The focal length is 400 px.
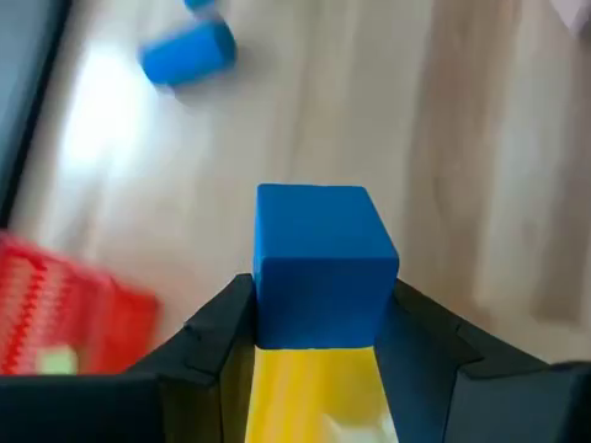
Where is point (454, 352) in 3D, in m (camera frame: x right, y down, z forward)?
(0.026, 0.021, 0.065)

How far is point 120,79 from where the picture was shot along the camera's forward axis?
32.4cm

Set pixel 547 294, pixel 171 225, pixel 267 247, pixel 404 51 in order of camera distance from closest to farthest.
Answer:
pixel 267 247
pixel 547 294
pixel 404 51
pixel 171 225

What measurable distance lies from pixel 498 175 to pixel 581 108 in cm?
4.8

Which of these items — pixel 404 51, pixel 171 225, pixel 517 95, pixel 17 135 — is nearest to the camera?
pixel 517 95

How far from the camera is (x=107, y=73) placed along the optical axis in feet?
1.088

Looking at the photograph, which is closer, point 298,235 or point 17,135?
point 298,235

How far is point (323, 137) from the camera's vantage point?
9.64 inches

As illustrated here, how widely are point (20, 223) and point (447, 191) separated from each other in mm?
346

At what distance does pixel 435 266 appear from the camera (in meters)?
0.207

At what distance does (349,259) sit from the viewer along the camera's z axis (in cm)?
8.2

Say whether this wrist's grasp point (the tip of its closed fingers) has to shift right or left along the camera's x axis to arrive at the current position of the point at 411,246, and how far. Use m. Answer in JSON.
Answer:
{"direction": "right", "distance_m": 0.056}

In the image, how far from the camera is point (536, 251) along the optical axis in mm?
192

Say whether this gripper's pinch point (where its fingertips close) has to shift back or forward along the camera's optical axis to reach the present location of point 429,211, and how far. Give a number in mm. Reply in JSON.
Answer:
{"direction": "forward", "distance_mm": 104}

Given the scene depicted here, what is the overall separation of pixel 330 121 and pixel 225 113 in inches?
3.05

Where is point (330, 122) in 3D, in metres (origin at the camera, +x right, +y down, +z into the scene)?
(0.021, -0.060, 0.245)

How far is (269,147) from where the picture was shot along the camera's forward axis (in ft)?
0.846

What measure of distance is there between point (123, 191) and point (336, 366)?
7.97 inches

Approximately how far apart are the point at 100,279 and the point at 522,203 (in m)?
0.227

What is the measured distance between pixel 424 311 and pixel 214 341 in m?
0.042

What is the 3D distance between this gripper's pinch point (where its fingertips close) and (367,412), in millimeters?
125

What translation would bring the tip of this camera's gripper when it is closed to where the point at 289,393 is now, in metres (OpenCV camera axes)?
(-0.008, 0.070, 0.097)

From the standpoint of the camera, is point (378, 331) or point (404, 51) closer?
point (378, 331)

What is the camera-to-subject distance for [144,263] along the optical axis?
27.8 cm

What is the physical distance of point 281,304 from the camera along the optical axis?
0.285 ft

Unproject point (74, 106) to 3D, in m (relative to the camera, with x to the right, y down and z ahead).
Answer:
(-0.194, -0.101, 0.340)

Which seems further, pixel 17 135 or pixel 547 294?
pixel 17 135
